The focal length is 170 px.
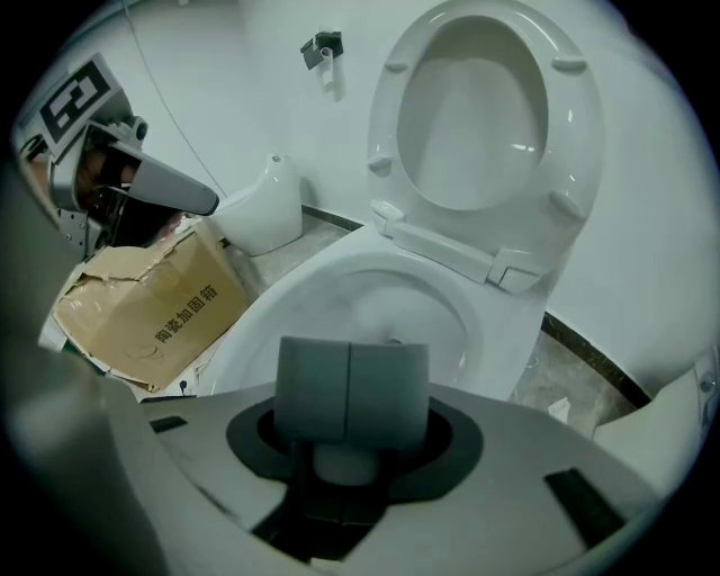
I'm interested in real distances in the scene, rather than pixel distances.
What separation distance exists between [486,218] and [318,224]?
1.307m

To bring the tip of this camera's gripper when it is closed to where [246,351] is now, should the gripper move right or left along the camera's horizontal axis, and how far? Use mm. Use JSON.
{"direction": "left", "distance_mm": 154}

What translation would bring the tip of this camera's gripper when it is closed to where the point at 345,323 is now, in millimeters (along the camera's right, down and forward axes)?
(-23, 29, 277)

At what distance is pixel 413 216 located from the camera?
272 millimetres

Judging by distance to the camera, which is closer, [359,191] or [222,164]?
[359,191]

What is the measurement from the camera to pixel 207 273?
54.4cm

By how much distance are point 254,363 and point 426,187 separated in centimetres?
37.6

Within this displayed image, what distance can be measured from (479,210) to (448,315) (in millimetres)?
179

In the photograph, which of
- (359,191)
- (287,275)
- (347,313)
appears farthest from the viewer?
(359,191)

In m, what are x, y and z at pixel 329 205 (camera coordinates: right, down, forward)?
(-0.220, -0.611, 1.172)

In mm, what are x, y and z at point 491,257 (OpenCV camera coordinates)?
(184, -43, 200)

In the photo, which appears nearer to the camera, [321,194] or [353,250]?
[353,250]

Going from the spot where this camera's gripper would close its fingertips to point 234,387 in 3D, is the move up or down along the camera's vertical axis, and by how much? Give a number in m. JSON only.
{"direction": "down", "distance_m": 0.080}

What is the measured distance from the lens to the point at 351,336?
0.391 meters

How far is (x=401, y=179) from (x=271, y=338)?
0.334 meters

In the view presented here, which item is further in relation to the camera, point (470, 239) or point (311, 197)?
point (311, 197)

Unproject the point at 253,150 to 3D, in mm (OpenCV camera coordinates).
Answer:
(-941, -1234, 1122)

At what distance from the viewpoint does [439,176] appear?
9.34 inches

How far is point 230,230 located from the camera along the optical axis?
925mm

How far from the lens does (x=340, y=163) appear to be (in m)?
0.824

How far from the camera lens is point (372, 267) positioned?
324 millimetres

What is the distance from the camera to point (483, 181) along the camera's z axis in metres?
0.196

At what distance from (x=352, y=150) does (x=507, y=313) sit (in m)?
0.920

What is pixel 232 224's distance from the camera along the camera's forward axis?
89.3 centimetres

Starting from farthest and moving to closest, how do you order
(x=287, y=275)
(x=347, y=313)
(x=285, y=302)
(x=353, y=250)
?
1. (x=347, y=313)
2. (x=353, y=250)
3. (x=287, y=275)
4. (x=285, y=302)

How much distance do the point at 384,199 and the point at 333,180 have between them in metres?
0.858

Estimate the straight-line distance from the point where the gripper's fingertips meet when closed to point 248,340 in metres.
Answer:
0.191
